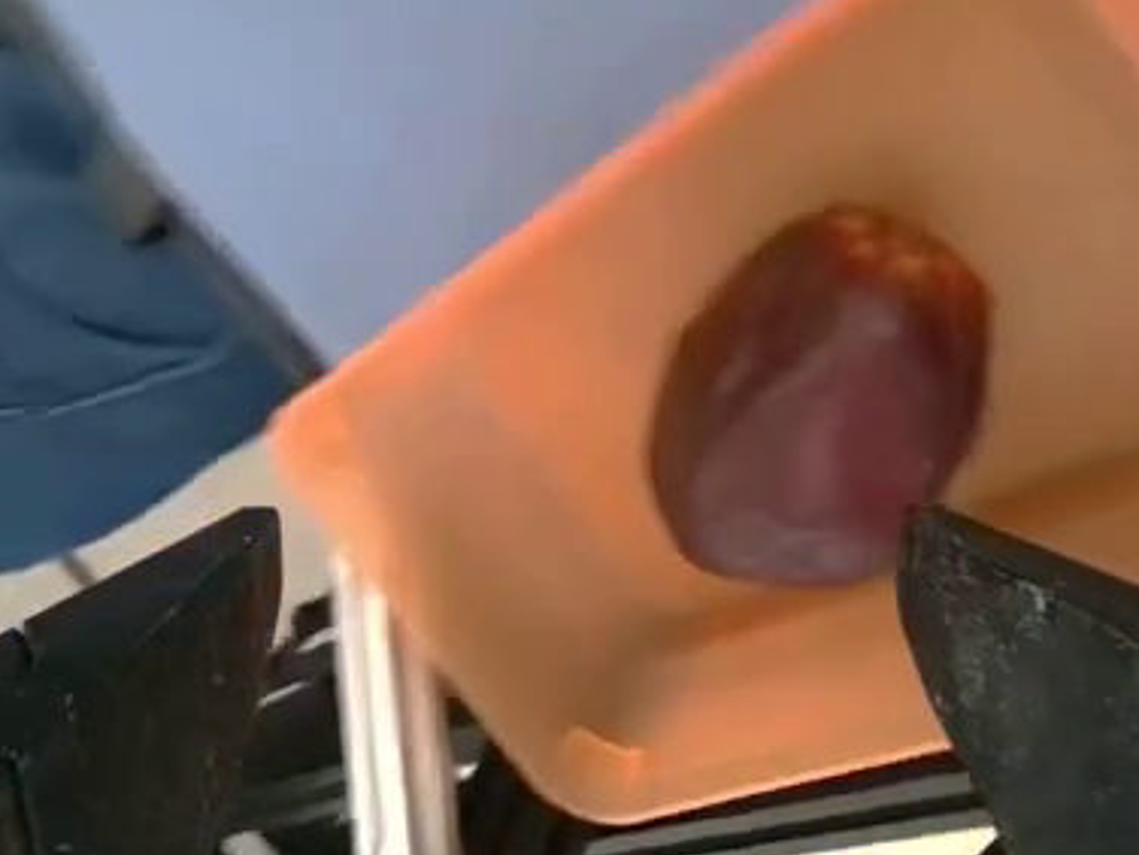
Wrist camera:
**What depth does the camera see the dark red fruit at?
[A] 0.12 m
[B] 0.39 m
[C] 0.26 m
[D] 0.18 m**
D

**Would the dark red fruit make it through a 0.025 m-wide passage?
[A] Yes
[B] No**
B

